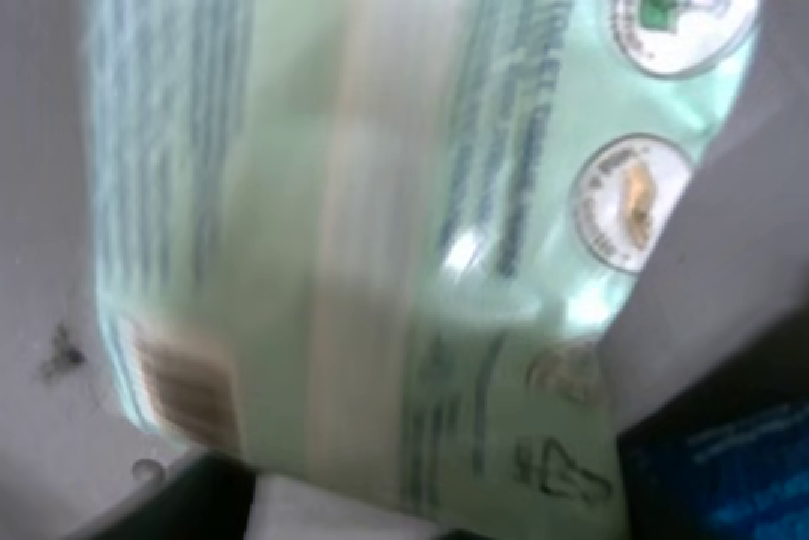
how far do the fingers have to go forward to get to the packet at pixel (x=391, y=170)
I'd say 1.1 inches.

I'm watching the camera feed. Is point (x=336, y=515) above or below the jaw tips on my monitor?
Point (x=336, y=515) appears below the jaw tips in the frame.

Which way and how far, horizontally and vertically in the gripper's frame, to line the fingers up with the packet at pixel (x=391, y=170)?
Move 0.1 inches to the left and 1.9 inches up.

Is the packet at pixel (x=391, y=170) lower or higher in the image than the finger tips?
In the image, the packet at pixel (x=391, y=170) appears higher than the finger tips.

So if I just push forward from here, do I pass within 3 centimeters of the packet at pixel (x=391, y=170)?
no

